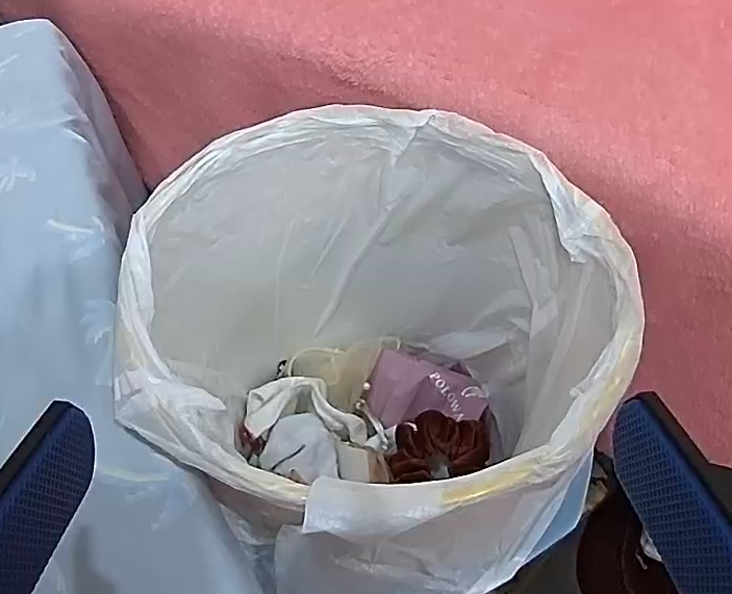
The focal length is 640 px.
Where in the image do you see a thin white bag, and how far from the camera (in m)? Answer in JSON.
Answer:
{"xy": [384, 530], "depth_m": 0.214}

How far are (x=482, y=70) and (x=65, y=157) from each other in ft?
0.894

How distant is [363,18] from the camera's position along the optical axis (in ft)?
1.353

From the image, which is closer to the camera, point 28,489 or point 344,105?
point 28,489

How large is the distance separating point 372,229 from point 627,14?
254 millimetres

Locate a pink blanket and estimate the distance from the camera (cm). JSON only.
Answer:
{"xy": [558, 32], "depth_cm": 40.1}

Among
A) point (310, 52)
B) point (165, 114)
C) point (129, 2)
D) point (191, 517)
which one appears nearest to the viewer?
point (191, 517)

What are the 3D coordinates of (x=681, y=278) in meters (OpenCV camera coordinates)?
(0.170, -0.007, 0.320)

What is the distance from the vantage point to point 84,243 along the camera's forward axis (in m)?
0.328

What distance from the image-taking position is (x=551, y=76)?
364mm

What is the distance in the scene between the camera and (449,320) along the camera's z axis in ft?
1.511

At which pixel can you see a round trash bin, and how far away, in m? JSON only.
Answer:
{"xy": [602, 363], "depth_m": 0.258}

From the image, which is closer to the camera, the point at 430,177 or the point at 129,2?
the point at 430,177

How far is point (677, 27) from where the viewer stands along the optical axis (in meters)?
0.408

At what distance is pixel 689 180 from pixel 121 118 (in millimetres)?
508

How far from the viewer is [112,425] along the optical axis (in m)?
0.255

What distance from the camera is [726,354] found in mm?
322

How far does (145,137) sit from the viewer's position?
0.576 m

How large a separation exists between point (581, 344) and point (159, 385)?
0.204 metres

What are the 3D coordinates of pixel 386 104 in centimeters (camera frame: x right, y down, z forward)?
(1.3, -11.9, 38.9)
